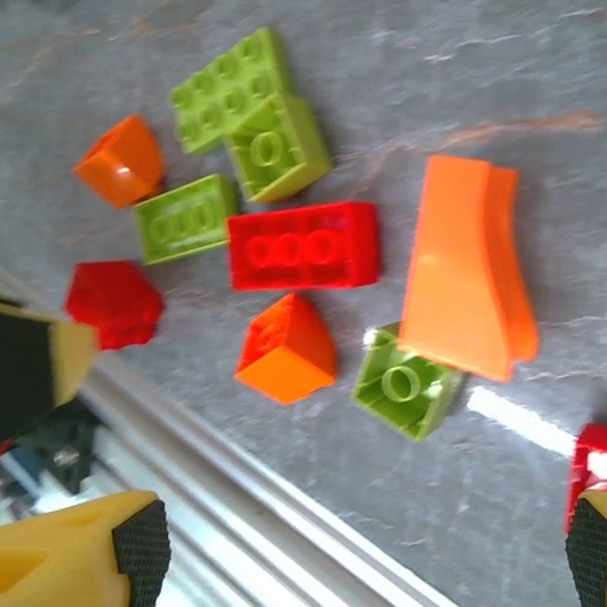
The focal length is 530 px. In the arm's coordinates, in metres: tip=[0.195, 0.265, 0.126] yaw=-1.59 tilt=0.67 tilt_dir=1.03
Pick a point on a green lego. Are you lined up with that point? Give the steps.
Green lego: at (408, 390)
Spot straight below the gripper: (544, 381)
Offset right in the picture ≈ -0.043 m
Offset up in the picture ≈ -0.005 m
Picture right, in the arm's axes = (cos(yaw), sin(yaw)) = (cos(-1.59), sin(-1.59)) = (-0.019, -1.000)
Picture up, in the arm's axes = (-sin(yaw), cos(yaw)) = (1.000, -0.019)
Move = offset right × picture right + offset up × picture up = -0.043 × (-0.019, -1.000) + (-0.005) × (1.000, -0.019) = (-0.004, 0.043) m
New position = tip + move = (0.195, 0.265) + (-0.004, 0.043) = (0.191, 0.308) m
Distance to move = √((-0.004)² + 0.043²) = 0.043 m
Lined up (within 0.02 m)? 0.043 ≥ 0.02, so no
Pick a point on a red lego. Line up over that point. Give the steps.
Red lego: at (313, 247)
Spot straight below the gripper: (544, 381)
Offset right in the picture ≈ -0.083 m
Offset up in the picture ≈ 0.046 m
Picture right, in the arm's axes = (cos(yaw), sin(yaw)) = (cos(-1.59), sin(-1.59)) = (-0.019, -1.000)
Picture up, in the arm's axes = (-sin(yaw), cos(yaw)) = (1.000, -0.019)
Move = offset right × picture right + offset up × picture up = -0.083 × (-0.019, -1.000) + 0.046 × (1.000, -0.019) = (0.048, 0.082) m
New position = tip + move = (0.195, 0.265) + (0.048, 0.082) = (0.243, 0.347) m
Distance to move = √(0.048² + 0.082²) = 0.095 m
Lined up before the move (within 0.02 m)? 0.095 ≥ 0.02, so no
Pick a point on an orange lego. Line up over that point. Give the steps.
Orange lego: at (469, 321)
Spot straight below the gripper: (544, 381)
Offset right in the picture ≈ -0.014 m
Offset up in the picture ≈ 0.024 m
Picture right, in the arm's axes = (cos(yaw), sin(yaw)) = (cos(-1.59), sin(-1.59)) = (-0.019, -1.000)
Picture up, in the arm's axes = (-sin(yaw), cos(yaw)) = (1.000, -0.019)
Move = offset right × picture right + offset up × picture up = -0.014 × (-0.019, -1.000) + 0.024 × (1.000, -0.019) = (0.024, 0.014) m
New position = tip + move = (0.195, 0.265) + (0.024, 0.014) = (0.219, 0.279) m
Distance to move = √(0.024² + 0.014²) = 0.028 m
Lined up before the move (within 0.02 m)? 0.028 ≥ 0.02, so no
